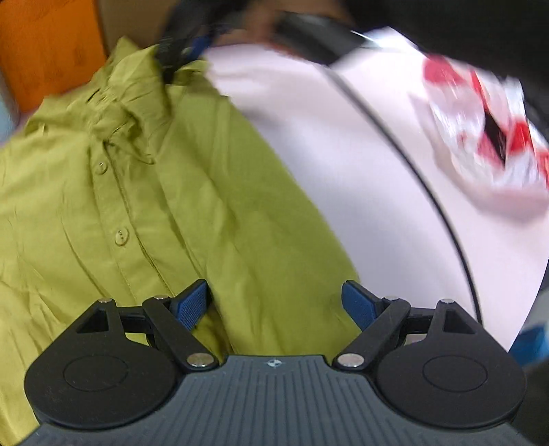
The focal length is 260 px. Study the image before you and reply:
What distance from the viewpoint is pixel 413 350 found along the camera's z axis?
2.37 inches

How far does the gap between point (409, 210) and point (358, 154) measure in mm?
77

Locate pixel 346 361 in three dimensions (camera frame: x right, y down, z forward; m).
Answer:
(0.019, 0.036, 0.061)

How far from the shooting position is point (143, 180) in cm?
18.9

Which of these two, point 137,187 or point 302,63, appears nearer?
point 137,187

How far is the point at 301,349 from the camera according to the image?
13.1 centimetres

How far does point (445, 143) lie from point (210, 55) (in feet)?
1.232

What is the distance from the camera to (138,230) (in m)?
0.167

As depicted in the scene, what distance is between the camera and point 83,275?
14.2cm

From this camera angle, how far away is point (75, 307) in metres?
0.128

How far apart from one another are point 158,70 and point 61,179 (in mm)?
140

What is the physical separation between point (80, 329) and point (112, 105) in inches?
8.67

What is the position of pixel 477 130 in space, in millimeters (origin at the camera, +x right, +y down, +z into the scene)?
(278, -135, 257)

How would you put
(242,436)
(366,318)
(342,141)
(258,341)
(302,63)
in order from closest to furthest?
(242,436)
(366,318)
(258,341)
(342,141)
(302,63)

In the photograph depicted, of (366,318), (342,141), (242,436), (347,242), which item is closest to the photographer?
(242,436)

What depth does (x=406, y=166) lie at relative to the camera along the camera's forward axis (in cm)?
24.3

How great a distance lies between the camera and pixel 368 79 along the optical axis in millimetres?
335

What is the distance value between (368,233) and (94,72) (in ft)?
1.449

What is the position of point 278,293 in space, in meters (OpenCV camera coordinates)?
(0.000, 0.037, 0.143)

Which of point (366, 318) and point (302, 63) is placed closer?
point (366, 318)

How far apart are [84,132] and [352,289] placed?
293mm

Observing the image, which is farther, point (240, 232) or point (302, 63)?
point (302, 63)

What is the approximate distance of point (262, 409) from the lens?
0.146 feet
